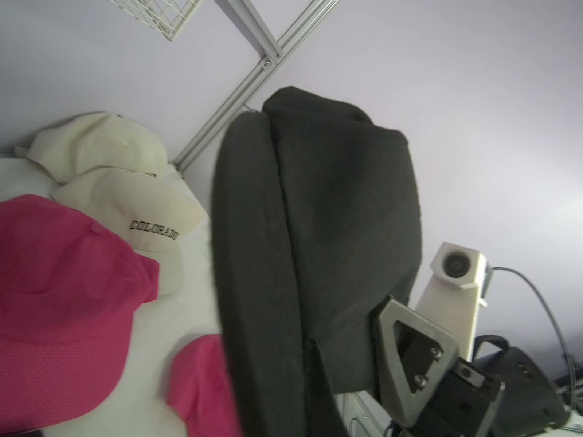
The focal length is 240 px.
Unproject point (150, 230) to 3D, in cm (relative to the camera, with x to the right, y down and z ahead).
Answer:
(-23.8, 1.9, 42.4)

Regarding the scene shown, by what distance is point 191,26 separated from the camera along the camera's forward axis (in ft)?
1.39

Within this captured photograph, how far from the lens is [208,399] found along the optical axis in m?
0.36

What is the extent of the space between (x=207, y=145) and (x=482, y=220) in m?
0.74

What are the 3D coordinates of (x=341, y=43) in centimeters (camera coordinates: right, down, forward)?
(12.0, -39.3, 57.8)

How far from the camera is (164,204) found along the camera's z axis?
437 millimetres

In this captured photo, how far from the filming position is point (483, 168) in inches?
21.17

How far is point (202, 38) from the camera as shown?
0.45 metres

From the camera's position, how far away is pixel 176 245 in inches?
20.65

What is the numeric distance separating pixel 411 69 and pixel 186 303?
2.185ft

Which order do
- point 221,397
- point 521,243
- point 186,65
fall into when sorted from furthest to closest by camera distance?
point 521,243, point 186,65, point 221,397

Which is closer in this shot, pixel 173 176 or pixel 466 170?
pixel 466 170

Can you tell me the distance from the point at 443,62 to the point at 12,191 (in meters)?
0.80

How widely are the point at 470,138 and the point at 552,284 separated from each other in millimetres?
368

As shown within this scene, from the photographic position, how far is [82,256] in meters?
0.31

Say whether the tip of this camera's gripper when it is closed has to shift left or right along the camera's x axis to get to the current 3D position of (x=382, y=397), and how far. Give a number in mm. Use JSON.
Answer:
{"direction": "right", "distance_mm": 54}

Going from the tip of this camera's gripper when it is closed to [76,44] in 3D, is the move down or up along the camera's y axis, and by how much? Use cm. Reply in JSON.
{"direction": "up", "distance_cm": 26.8}

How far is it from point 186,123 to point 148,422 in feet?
1.85

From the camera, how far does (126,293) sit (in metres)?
0.33

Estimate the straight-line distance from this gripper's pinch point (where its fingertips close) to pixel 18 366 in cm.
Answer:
31.7

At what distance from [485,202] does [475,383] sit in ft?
1.71

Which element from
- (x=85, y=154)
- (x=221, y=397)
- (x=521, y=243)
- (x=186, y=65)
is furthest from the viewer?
(x=521, y=243)

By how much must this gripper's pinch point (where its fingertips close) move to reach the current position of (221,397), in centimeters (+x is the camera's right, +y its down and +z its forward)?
(-10.8, 20.0, 27.7)

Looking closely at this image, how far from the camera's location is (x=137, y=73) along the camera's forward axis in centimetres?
42.8

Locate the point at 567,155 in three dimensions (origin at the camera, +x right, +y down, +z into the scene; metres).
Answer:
(0.579, -0.123, 0.488)

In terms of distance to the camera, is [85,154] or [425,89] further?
[425,89]

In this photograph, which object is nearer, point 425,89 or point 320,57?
point 425,89
